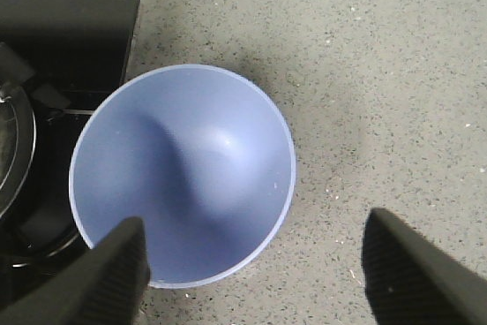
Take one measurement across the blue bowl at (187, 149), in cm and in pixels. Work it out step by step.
Real span ≈ 14.6 cm
Edges: (92, 114), (276, 231)
Apparent span = √((276 − 92)² + (231 − 114)²) = 218 px
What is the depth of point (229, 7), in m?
0.406
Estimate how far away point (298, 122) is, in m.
0.360
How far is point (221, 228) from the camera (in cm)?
32.0
